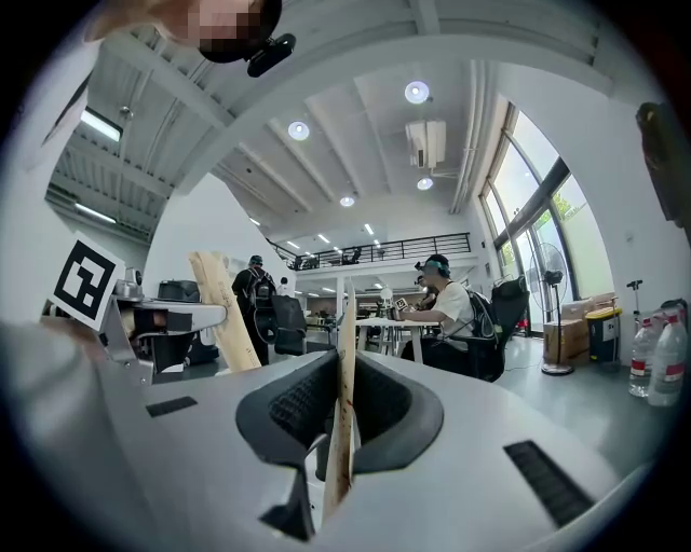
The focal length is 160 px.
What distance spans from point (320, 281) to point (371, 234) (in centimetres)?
299.1

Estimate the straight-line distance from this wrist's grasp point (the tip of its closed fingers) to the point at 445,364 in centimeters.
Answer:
125.0

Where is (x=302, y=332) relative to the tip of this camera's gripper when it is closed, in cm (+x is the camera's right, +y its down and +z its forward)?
(-35.8, 44.9, 119.6)

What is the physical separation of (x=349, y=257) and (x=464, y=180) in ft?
15.840

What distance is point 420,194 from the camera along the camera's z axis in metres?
5.432

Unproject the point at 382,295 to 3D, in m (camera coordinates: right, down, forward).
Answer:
(0.414, 0.261, 1.816)

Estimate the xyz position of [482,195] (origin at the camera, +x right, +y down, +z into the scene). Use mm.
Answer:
(4044, -2310, 3760)

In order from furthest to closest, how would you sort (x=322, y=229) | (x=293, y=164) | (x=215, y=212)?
1. (x=322, y=229)
2. (x=293, y=164)
3. (x=215, y=212)

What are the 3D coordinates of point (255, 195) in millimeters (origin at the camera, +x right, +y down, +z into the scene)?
(-3530, -3013, 5522)

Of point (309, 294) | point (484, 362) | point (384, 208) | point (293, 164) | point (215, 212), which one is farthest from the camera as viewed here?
point (309, 294)

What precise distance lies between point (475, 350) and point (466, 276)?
535.6cm

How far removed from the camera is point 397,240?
18.118ft

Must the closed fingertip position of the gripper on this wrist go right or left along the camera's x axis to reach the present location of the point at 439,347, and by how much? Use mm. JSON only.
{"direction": "right", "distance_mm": 670}

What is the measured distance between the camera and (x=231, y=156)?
13.207 feet

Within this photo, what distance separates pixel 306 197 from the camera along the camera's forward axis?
643.2 centimetres

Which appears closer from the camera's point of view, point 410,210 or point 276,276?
point 276,276

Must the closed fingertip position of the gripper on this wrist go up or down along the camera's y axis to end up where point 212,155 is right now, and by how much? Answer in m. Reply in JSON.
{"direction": "up", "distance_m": 1.268}

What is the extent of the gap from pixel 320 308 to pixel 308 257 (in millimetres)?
2595

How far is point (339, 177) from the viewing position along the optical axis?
218.25 inches

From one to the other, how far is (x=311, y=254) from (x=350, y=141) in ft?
15.897

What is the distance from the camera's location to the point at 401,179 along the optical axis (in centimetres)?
514.2

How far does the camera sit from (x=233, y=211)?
3.195m

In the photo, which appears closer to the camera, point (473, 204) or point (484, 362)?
point (484, 362)

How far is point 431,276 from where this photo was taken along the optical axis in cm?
123.1

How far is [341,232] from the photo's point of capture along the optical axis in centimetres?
680.1

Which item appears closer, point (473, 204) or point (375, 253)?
point (473, 204)

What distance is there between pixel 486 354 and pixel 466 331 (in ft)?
0.755
